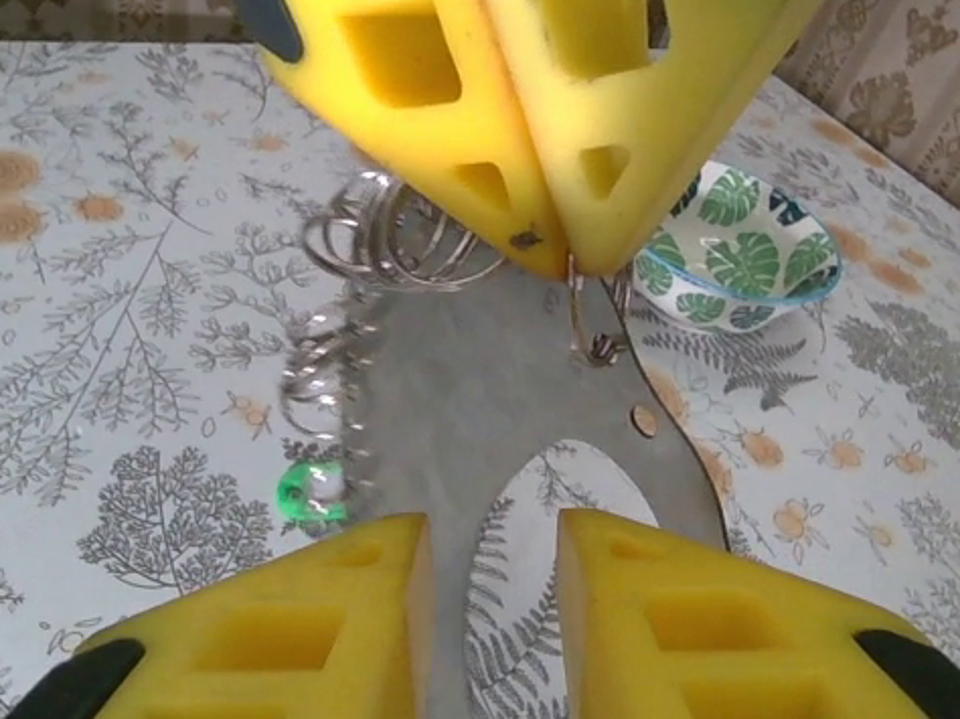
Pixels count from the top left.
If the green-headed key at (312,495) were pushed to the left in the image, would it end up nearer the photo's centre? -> no
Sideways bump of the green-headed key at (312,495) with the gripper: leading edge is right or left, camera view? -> left
